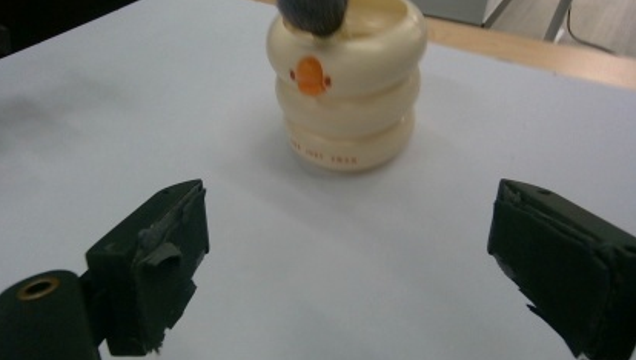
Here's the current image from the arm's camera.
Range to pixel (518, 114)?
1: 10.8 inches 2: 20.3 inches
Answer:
1
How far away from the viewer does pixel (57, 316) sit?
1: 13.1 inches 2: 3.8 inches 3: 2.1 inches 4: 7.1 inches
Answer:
3
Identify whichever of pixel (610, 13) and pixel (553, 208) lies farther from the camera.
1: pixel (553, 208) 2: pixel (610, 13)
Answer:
2
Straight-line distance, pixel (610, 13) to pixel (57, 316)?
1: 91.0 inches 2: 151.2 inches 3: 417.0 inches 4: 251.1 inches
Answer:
1
